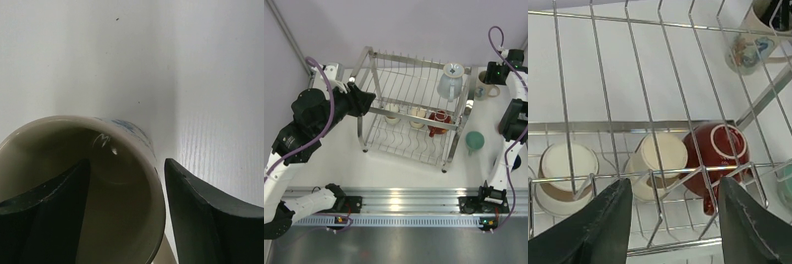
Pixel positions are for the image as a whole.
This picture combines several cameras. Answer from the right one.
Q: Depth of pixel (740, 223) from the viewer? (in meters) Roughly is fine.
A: 0.10 m
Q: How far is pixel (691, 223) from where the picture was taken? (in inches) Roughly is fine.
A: 24 in
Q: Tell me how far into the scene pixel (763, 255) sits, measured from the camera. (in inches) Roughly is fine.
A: 3 in
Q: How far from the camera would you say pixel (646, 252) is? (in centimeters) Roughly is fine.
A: 20 cm
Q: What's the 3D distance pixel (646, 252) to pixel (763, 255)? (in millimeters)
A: 130 mm
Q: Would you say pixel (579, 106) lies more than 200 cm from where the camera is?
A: no
